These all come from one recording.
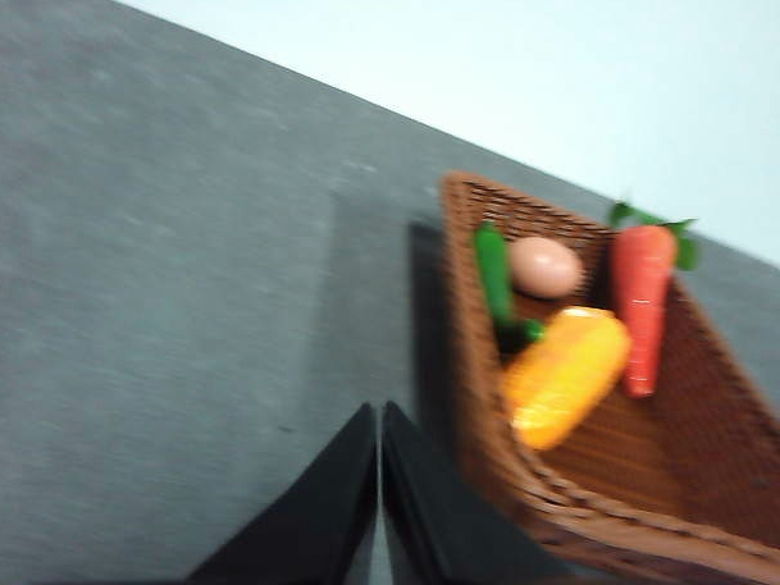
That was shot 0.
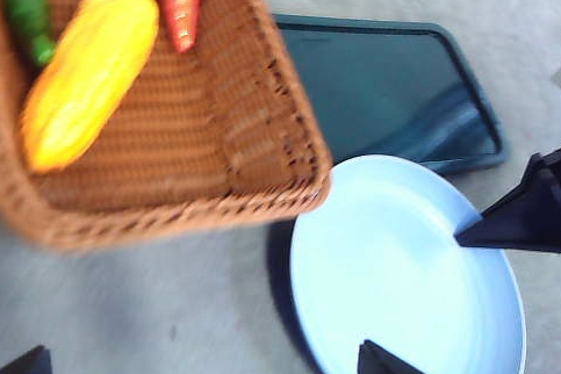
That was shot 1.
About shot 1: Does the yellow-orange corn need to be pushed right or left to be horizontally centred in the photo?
right
